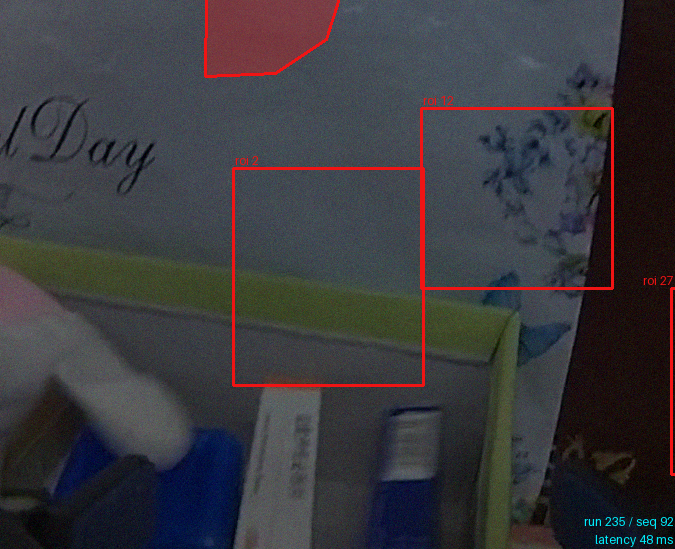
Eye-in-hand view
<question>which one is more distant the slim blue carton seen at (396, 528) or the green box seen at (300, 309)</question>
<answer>green box</answer>
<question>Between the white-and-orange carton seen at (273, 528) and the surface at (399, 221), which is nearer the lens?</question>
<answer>white-and-orange carton seen at (273, 528)</answer>
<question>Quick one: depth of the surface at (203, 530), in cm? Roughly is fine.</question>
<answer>19</answer>
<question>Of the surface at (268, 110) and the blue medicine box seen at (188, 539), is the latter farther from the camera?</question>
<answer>no</answer>
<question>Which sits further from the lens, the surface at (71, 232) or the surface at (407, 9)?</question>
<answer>surface at (71, 232)</answer>
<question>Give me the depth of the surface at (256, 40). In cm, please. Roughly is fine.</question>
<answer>24</answer>
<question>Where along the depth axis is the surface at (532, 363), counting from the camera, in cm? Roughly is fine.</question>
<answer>26</answer>
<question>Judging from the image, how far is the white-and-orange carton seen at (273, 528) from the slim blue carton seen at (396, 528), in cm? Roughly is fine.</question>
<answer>3</answer>
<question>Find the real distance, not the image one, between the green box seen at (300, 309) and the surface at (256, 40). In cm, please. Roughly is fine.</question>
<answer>9</answer>
